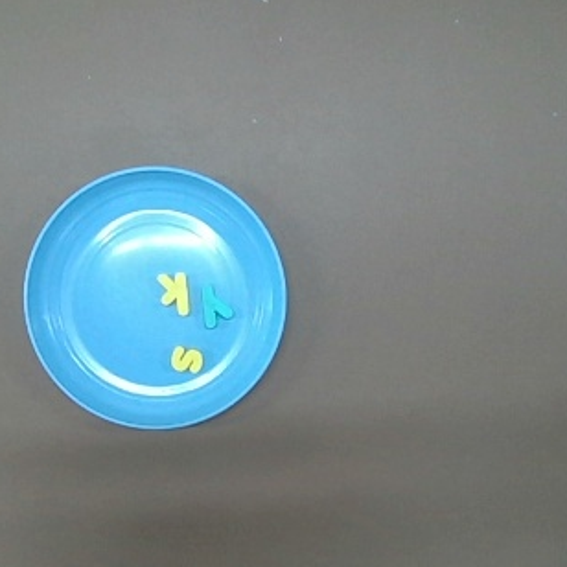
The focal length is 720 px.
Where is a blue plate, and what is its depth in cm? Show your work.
Pixel: (153, 278)
Endpoints: (24, 298), (286, 298)
Apparent span = 286 - 24 = 262 px
Physical span ~ 19.8 cm
Distance from the camera = focal length * physical span / apparent span = 720 * 19.8 / 262 = 54.4 cm
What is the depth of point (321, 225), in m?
0.554
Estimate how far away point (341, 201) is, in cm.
55.2
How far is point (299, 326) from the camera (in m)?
0.558
